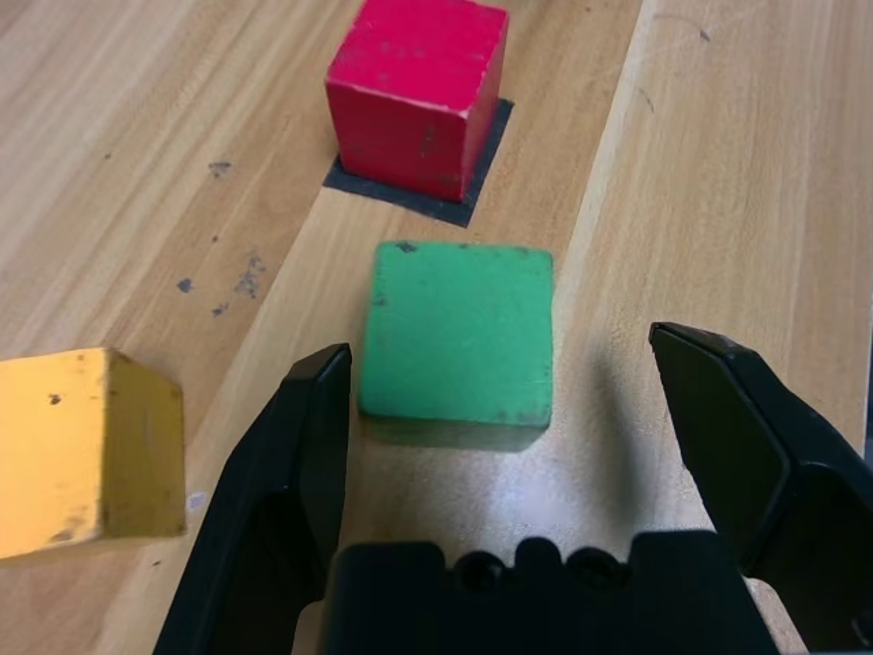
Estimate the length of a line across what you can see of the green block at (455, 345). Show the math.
Physical size ≈ 4.1 cm
Opposite edges: (361, 339), (553, 352)
Apparent size = √((553 - 361)² + (352 - 339)²) = 192 px
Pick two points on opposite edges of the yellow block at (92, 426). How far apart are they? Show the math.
Physical size ≈ 3.9 cm
Opposite edges: (92, 348), (92, 539)
Apparent size = 539 - 348 = 191 px
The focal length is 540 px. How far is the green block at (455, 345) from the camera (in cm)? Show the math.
Depth = focal length · physical size / apparent size = 540 · 4.1 / 192 = 11.5 cm
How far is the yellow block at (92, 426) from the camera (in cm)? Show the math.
Depth = focal length · physical size / apparent size = 540 · 3.9 / 191 = 11.0 cm
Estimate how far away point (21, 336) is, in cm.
15.6
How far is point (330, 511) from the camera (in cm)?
9.7
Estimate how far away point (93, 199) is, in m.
0.17
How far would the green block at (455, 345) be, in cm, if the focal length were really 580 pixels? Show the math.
Depth = focal length · physical size / apparent size = 580 · 4.1 / 192 = 12.4 cm
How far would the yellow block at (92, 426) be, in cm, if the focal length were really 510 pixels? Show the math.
Depth = focal length · physical size / apparent size = 510 · 3.9 / 191 = 10.4 cm
